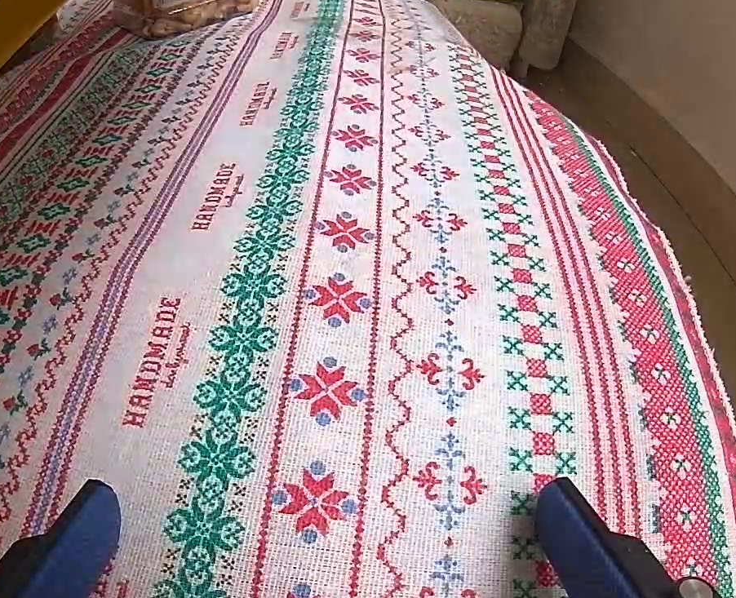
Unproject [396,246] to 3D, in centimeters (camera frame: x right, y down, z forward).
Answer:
(1.0, -1.8, 17.0)

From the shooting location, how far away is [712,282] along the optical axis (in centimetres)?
56.1

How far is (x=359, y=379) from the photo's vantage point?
0.136 metres

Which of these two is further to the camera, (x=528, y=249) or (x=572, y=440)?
(x=528, y=249)

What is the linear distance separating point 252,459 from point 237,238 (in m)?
0.081

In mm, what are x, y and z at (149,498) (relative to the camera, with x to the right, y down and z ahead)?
(-54, 49, 110)

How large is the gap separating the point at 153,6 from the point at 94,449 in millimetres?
319

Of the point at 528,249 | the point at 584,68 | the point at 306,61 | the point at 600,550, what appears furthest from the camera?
the point at 584,68

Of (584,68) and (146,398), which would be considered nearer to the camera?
(146,398)

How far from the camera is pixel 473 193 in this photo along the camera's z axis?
0.193m

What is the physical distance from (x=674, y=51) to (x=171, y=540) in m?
0.871

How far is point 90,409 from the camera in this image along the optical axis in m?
0.124

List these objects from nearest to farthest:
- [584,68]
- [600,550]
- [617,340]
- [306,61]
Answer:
[600,550] < [617,340] < [306,61] < [584,68]

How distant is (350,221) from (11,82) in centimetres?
30.5

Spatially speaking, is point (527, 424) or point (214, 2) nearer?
point (527, 424)

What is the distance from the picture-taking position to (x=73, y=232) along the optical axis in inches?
6.73

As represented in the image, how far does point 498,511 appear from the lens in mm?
113

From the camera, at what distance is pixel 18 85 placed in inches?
10.75

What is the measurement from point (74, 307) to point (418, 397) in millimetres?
115

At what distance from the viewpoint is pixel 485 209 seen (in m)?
0.187

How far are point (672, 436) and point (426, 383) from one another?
7.9 centimetres

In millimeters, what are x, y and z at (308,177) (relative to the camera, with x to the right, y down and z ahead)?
(-23, -48, 193)

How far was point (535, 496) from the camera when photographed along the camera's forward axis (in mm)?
116
